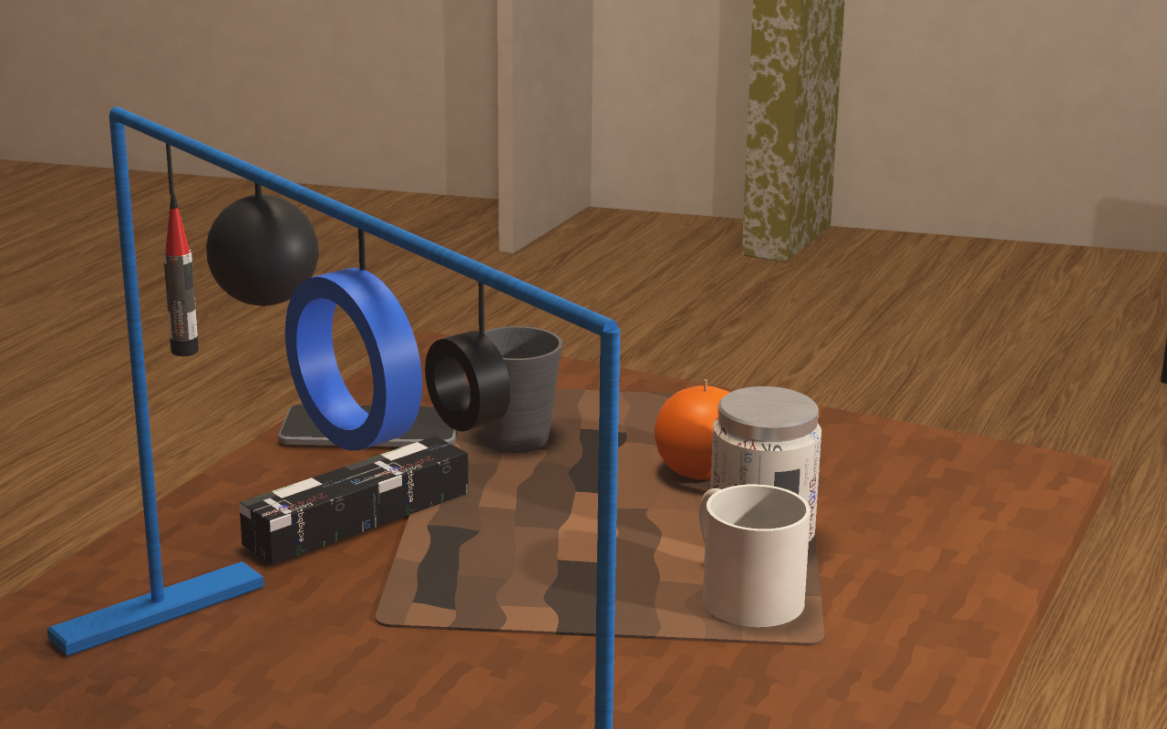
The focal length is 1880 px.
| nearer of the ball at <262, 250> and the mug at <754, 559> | The ball. |
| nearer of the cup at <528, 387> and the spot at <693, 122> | The cup at <528, 387>. |
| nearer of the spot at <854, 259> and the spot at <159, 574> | The spot at <159, 574>. |
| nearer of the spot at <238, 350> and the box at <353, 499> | The box at <353, 499>. |
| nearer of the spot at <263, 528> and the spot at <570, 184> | The spot at <263, 528>. |
